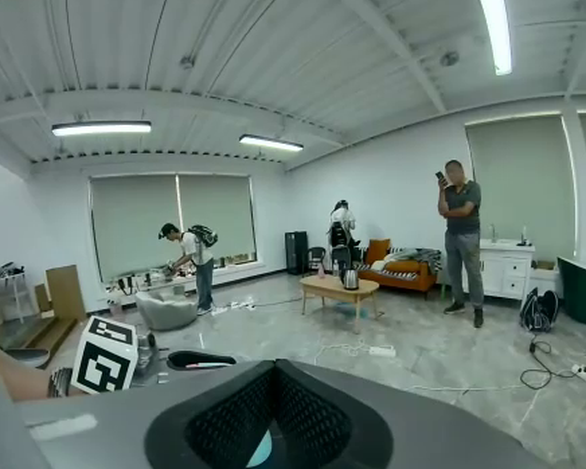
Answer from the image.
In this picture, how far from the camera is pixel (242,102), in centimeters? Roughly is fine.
247 cm.
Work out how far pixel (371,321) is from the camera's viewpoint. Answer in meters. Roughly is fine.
Approximately 2.13 m.
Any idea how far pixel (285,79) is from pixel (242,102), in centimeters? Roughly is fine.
It comes to 66 cm.
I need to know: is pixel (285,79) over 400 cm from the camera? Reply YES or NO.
NO
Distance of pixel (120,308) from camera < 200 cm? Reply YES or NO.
NO
